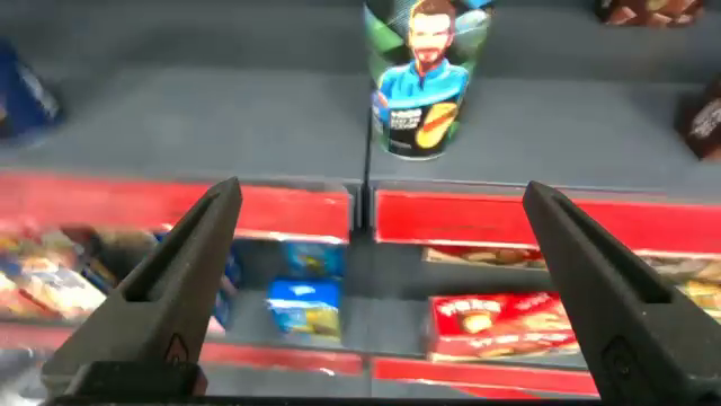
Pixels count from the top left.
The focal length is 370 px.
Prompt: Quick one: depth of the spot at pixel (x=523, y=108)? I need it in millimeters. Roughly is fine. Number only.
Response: 322

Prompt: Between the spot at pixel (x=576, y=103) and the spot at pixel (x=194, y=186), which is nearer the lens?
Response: spot at pixel (x=194, y=186)

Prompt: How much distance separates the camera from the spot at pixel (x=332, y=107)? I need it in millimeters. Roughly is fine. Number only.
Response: 332

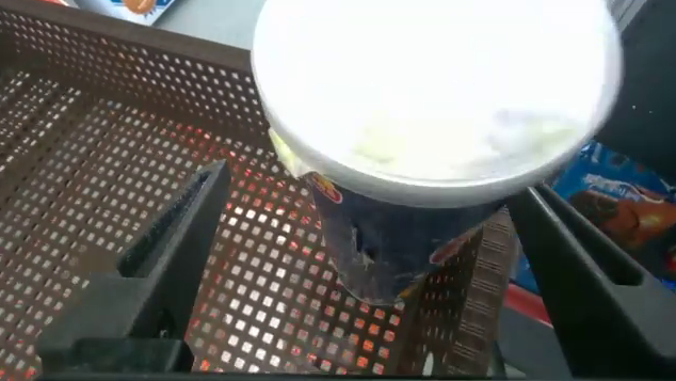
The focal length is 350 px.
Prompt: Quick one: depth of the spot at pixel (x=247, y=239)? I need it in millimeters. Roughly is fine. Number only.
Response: 297

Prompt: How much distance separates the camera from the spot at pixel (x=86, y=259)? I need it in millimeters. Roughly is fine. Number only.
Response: 299

